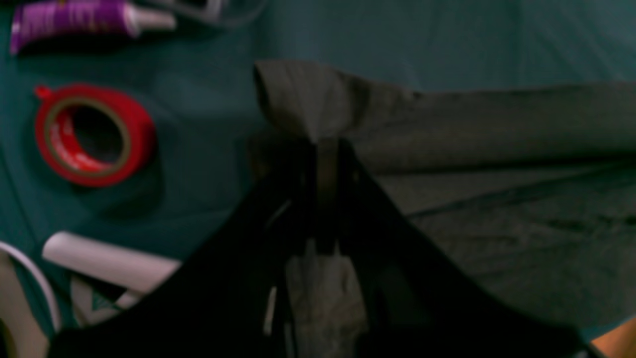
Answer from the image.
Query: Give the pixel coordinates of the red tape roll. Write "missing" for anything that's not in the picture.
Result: [90, 134]
